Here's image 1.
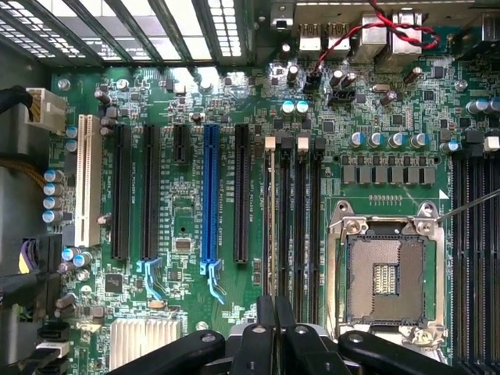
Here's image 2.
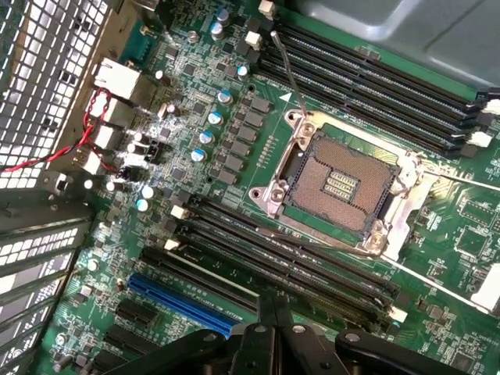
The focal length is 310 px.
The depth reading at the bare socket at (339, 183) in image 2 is two hundred one millimetres.
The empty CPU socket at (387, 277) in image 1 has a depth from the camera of two hundred two millimetres.
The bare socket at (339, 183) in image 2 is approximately eighty-six millimetres in width.
